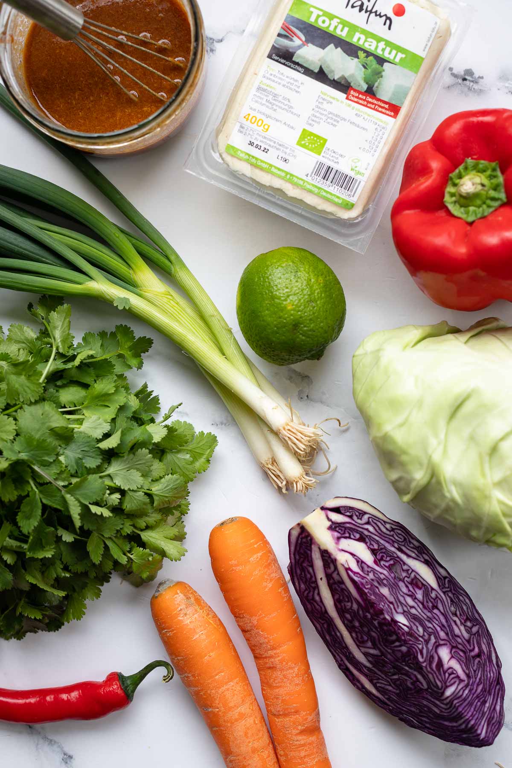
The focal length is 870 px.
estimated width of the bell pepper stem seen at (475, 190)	1.3 inches
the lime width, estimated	2.1 inches
